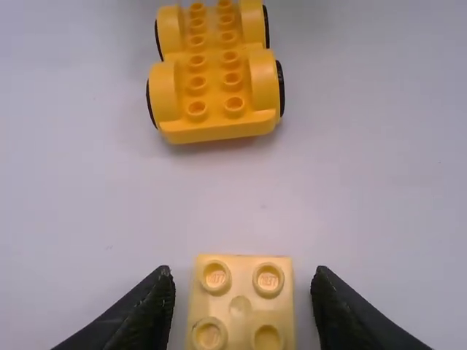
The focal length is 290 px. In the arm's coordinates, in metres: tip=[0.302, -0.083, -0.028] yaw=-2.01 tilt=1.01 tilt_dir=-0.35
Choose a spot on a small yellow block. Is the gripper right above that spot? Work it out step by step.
Small yellow block: pixel (241, 309)
Spot straight below the gripper: (241, 281)
Gap right in the image ≈ 0.001 m
Gap up in the image ≈ -0.009 m
Image right, in the arm's axes = (cos(yaw), sin(yaw)) = (cos(-2.01), sin(-2.01)) = (-0.425, -0.905)
Image up, in the arm's axes = (-sin(yaw), cos(yaw)) = (0.905, -0.425)
Move = gap right × image right + gap up × image up = 0.001 × (-0.425, -0.905) + (-0.009) × (0.905, -0.425) = (-0.009, 0.003) m
Target = tip + move = (0.302, -0.083) + (-0.009, 0.003) = (0.293, -0.080) m
Length of the move = √((-0.009)² + 0.003²) = 0.009 m
Lined up (within 0.02 m)? 0.009 < 0.02, so yes
